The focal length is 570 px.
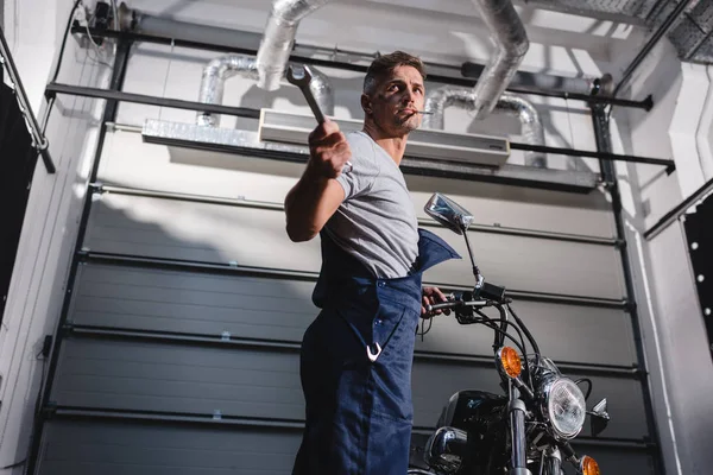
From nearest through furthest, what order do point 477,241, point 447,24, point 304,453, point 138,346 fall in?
point 304,453 < point 138,346 < point 477,241 < point 447,24

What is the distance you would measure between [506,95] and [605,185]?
1170mm

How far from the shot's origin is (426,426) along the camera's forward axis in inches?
156

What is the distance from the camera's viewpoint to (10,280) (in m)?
3.20

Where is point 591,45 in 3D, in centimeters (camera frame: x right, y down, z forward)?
(233, -191, 567)

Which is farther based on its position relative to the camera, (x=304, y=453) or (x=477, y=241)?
(x=477, y=241)

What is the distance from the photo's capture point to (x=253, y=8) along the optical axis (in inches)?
205

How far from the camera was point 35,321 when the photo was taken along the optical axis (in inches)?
144

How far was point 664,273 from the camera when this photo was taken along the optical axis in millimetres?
4562

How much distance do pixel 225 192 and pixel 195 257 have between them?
570 mm

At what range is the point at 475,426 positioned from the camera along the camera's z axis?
2197 mm

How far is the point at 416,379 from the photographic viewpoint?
4141mm

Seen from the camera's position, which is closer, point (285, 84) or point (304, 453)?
point (304, 453)

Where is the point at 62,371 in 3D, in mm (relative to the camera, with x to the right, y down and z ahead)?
(-1927, 876, 3742)

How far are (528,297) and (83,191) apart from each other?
3.46 m

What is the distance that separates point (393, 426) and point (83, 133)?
13.1 ft

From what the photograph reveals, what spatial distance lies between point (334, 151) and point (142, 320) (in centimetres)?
334

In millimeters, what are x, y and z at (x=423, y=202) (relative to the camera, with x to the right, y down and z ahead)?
(547, -286, 4652)

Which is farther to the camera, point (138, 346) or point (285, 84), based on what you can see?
point (285, 84)

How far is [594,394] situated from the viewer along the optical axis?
4.29 m

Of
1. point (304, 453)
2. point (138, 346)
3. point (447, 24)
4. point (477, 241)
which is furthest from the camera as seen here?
point (447, 24)

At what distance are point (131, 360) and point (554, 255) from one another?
332cm

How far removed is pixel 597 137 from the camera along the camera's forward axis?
209 inches
